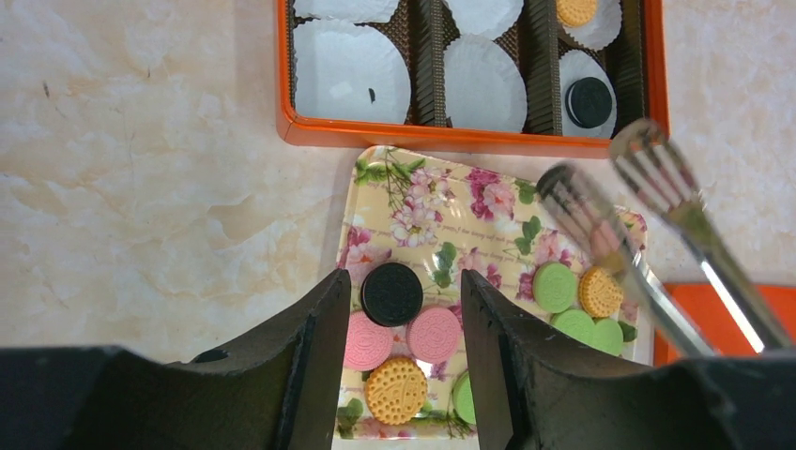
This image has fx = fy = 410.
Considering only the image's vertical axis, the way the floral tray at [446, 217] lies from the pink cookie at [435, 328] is up.
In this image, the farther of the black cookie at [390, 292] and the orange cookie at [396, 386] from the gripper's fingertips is the orange cookie.
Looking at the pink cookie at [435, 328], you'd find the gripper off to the left in this shot.
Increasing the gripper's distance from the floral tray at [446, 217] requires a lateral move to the left.
